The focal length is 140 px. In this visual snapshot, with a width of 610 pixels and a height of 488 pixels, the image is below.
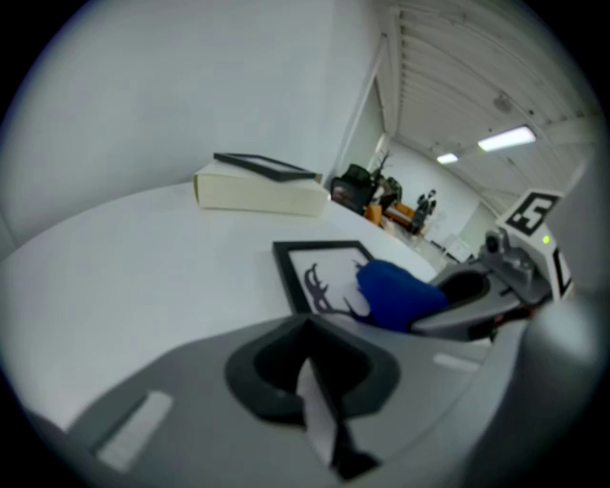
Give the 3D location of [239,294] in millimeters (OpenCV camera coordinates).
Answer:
(-61, 48, 123)

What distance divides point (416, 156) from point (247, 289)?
16.737ft

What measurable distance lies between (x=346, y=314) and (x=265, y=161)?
39.0cm

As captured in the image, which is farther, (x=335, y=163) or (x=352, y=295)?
(x=335, y=163)

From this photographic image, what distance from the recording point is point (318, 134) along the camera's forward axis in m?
0.835

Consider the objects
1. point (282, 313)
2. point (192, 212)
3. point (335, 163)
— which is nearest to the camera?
point (282, 313)

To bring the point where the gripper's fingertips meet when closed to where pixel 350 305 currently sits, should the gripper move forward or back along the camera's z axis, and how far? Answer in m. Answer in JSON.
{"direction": "forward", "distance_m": 0.029}

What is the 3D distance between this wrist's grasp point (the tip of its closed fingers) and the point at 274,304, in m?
0.041

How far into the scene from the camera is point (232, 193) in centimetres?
21.6

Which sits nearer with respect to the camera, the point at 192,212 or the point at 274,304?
the point at 274,304

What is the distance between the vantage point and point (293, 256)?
172 mm

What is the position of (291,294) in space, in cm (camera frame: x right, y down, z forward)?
(-1.3, 4.6, 12.7)

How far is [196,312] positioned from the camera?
97 mm

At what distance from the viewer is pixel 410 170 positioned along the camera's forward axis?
131.02 inches

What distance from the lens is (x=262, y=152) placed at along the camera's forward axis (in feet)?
1.871

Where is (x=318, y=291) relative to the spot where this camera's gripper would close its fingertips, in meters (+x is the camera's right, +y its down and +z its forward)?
(0.006, -0.004, 0.033)

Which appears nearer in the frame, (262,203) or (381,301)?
(381,301)

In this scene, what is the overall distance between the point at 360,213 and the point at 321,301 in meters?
1.621

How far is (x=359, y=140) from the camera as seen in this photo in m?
1.996

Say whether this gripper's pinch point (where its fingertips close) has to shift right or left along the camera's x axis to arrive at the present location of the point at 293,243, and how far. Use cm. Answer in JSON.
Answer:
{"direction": "left", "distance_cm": 2.4}

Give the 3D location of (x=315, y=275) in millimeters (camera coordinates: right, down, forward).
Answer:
(12, 36, 159)

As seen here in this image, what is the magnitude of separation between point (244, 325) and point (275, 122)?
74.4cm

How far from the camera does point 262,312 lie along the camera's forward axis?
0.384 ft

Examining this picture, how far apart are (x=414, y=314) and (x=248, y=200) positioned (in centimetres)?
27.4

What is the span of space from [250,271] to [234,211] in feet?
0.461

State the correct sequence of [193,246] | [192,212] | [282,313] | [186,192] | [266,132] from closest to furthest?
1. [282,313]
2. [193,246]
3. [192,212]
4. [186,192]
5. [266,132]

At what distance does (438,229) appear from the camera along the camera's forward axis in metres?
3.557
